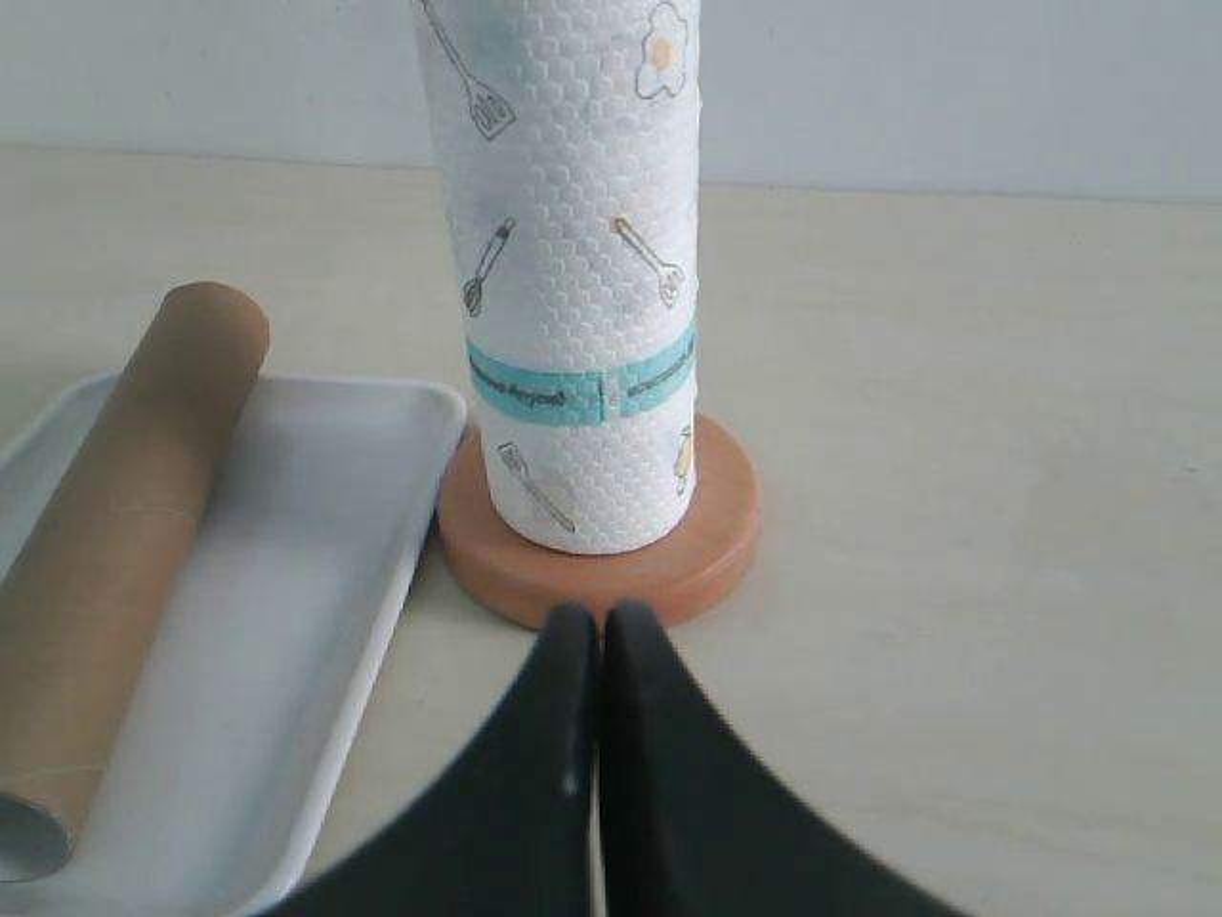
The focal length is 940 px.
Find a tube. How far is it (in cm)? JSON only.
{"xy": [119, 514], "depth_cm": 31.9}
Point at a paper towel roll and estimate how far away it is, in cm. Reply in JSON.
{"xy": [573, 289], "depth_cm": 25.6}
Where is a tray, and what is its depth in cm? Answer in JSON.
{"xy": [308, 574], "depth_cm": 36.1}
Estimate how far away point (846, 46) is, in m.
0.592
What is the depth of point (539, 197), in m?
0.239
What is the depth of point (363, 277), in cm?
56.1
